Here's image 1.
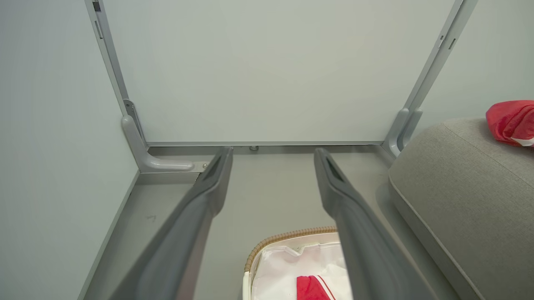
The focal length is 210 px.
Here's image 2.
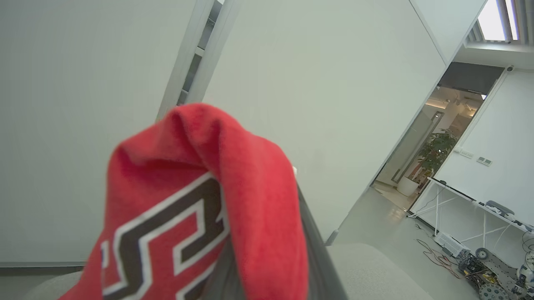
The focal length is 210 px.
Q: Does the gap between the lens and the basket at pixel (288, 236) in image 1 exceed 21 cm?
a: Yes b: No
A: a
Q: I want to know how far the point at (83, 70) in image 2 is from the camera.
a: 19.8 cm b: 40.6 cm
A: b
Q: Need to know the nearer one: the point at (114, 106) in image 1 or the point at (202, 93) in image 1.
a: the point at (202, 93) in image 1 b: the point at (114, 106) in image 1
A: b
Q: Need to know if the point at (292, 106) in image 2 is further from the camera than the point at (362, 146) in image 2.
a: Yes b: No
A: b
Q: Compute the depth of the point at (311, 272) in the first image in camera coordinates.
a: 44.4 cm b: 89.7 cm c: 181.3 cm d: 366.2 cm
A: a
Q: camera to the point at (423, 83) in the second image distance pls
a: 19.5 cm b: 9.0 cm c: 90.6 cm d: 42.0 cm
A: c
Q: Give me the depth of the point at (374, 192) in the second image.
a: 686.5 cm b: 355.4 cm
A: b
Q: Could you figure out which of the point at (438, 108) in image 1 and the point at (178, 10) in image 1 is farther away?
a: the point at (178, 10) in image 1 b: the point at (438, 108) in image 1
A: b
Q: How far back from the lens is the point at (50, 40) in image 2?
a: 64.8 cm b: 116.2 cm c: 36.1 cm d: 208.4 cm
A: c
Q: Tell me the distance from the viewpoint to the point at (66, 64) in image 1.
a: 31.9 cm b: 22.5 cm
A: a
